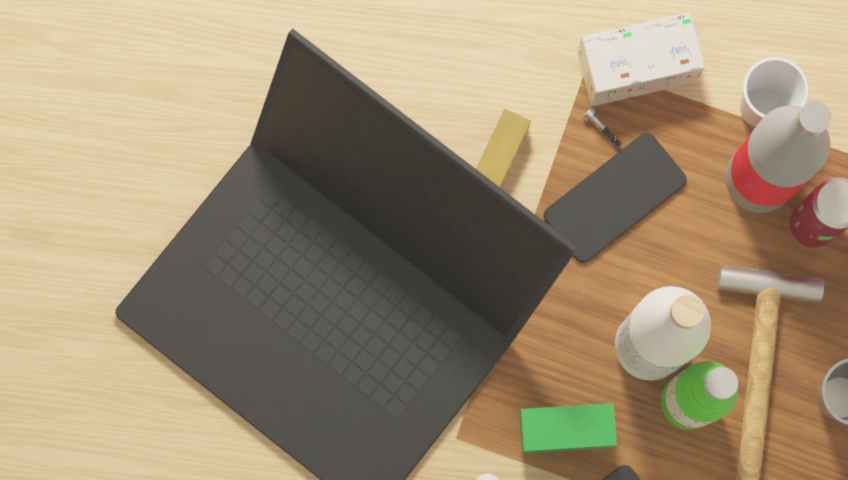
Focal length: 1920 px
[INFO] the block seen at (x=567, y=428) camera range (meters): 2.00
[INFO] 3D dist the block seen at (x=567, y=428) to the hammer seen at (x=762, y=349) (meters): 0.23
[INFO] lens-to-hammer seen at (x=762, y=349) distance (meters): 2.03
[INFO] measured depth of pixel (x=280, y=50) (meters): 2.11
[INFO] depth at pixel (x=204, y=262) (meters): 2.06
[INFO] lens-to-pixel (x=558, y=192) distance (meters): 2.09
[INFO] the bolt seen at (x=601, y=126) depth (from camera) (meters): 2.09
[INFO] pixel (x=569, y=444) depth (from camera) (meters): 1.99
